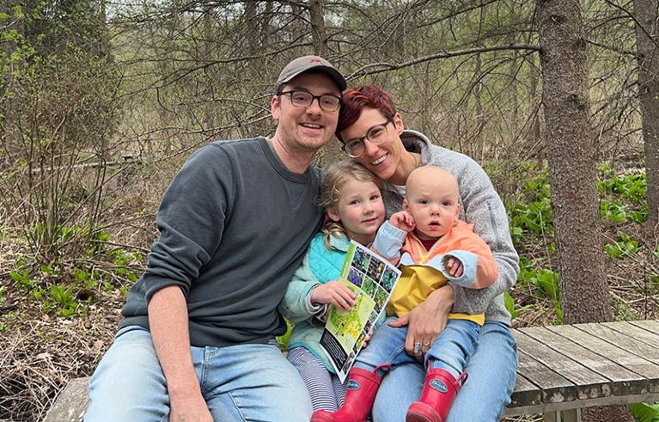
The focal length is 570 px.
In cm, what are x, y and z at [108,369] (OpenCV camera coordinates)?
(-83, 59, 212)

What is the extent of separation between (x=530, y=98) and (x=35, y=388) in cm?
605

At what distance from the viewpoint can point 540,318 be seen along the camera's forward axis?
15.0 feet

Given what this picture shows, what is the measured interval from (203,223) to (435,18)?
4.28 meters

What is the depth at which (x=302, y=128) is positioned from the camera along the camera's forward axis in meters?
2.56

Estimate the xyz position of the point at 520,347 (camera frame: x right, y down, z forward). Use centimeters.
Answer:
(98, 70, 289)

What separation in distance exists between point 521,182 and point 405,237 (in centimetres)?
453

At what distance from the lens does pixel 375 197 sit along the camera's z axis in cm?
265

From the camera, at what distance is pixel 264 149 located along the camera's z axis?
8.56 feet

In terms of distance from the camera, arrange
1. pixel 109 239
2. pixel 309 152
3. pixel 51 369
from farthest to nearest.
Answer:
pixel 109 239 → pixel 51 369 → pixel 309 152

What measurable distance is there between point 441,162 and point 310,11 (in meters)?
4.38

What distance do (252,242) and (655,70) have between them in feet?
18.0

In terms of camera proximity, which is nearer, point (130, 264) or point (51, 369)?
point (51, 369)

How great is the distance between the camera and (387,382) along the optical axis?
2.33 meters

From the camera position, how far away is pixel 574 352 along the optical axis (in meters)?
2.80

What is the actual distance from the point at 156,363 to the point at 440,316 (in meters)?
1.15

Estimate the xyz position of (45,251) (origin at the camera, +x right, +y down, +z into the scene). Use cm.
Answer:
(-251, 36, 501)

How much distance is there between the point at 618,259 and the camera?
545cm

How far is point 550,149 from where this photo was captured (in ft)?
11.7

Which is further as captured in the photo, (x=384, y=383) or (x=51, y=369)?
(x=51, y=369)

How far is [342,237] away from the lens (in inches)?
103

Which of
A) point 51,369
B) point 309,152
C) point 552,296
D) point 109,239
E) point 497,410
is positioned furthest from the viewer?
point 109,239
